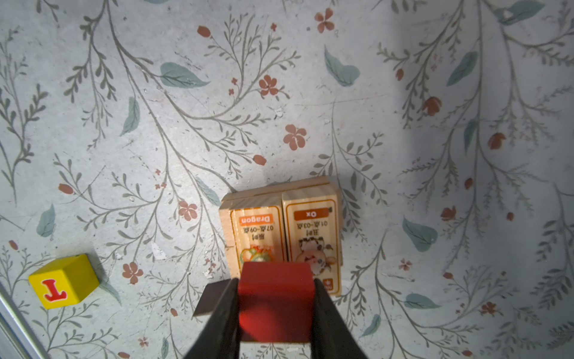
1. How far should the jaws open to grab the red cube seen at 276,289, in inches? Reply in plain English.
The width across the red cube seen at 276,289 works out to 1.1 inches.
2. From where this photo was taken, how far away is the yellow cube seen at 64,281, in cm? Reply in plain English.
Relative to the camera, the yellow cube seen at 64,281 sits at a depth of 14.8 centimetres.
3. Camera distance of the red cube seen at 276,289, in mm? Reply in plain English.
The depth of the red cube seen at 276,289 is 79 millimetres.
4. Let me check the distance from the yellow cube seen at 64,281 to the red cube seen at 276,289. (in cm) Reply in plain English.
In the real scene, the yellow cube seen at 64,281 and the red cube seen at 276,289 are separated by 17.4 centimetres, point to point.
